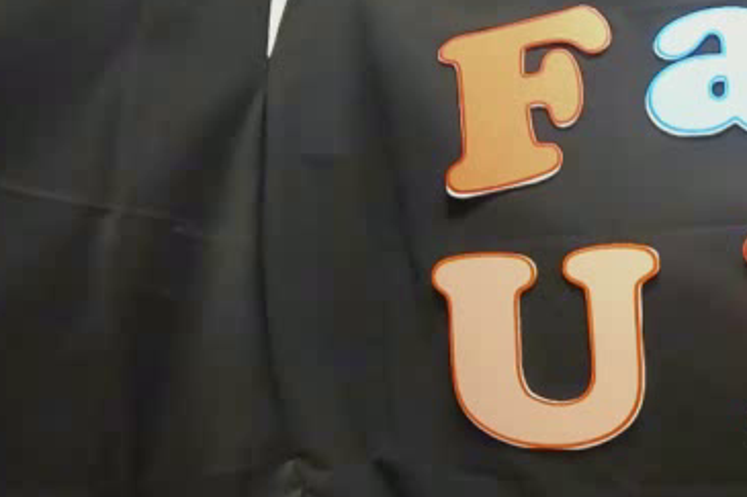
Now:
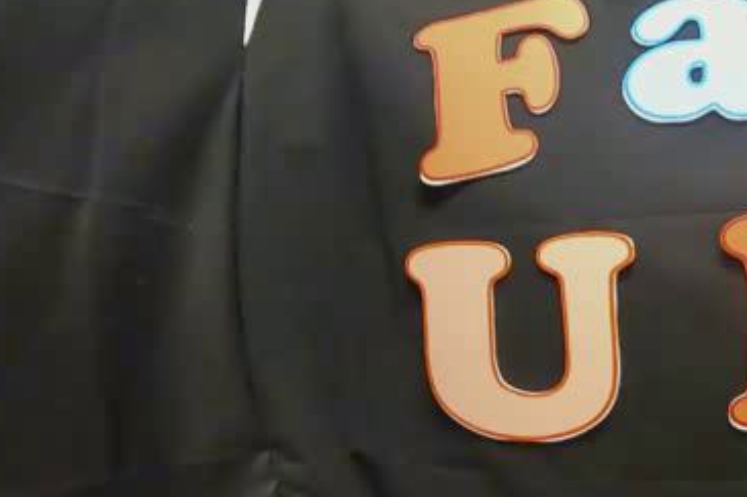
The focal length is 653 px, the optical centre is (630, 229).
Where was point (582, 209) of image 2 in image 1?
[605, 221]
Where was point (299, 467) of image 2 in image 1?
[325, 475]
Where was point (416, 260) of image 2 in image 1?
[442, 272]
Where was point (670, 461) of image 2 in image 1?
[693, 467]
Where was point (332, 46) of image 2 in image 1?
[356, 59]
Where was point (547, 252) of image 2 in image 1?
[573, 264]
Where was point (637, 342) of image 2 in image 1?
[662, 352]
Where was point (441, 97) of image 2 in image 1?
[466, 110]
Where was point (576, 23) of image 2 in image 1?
[598, 37]
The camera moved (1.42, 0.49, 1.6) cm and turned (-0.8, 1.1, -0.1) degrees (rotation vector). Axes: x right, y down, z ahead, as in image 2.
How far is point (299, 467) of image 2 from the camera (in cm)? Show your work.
Match in image 1: (325, 475)
Lens distortion: too large to triangulate
Depth by eye ≈ 77.3 cm
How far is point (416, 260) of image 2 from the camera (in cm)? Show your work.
Match in image 1: (442, 272)
Lens distortion: too large to triangulate
Depth by eye ≈ 83.9 cm
